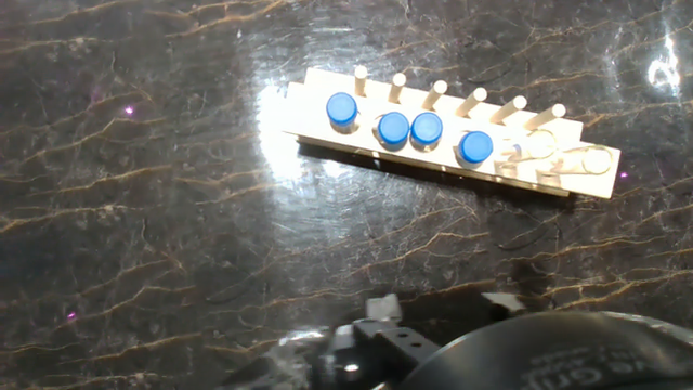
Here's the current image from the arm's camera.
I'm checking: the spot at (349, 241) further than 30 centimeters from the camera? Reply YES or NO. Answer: YES
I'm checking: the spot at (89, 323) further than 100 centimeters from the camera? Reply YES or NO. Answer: NO
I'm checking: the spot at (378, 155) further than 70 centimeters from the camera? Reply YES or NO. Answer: NO
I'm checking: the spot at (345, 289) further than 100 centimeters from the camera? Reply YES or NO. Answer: NO
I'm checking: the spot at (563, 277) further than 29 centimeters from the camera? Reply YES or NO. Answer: YES
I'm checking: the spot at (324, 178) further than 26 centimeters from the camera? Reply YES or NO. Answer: YES
